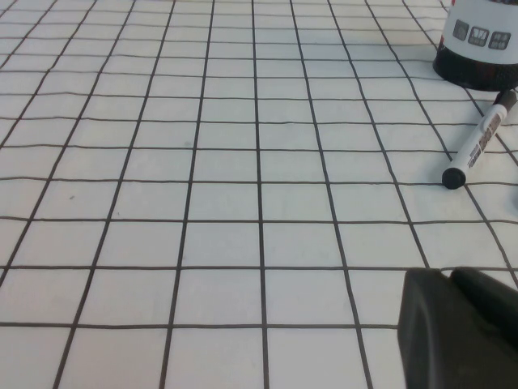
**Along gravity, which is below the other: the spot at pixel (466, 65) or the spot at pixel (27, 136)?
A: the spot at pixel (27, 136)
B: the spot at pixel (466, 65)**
A

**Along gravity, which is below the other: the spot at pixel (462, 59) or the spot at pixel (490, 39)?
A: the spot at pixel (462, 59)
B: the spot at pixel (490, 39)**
A

